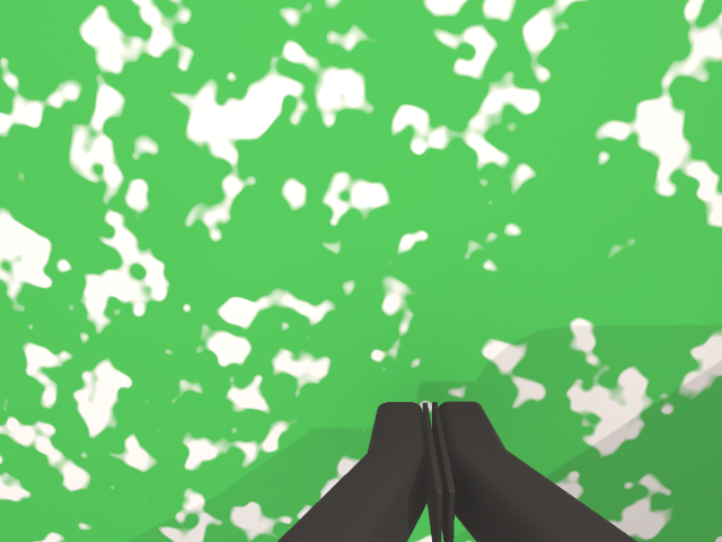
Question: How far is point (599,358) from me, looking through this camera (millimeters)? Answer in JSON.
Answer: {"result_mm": 121}

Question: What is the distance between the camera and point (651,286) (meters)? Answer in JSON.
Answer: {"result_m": 0.116}

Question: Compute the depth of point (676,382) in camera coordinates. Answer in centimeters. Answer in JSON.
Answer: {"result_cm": 12.1}

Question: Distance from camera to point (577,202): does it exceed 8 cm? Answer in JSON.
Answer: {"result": true}

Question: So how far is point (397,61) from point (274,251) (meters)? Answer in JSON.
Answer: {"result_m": 0.046}

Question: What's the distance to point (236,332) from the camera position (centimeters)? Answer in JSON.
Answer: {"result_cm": 12.3}

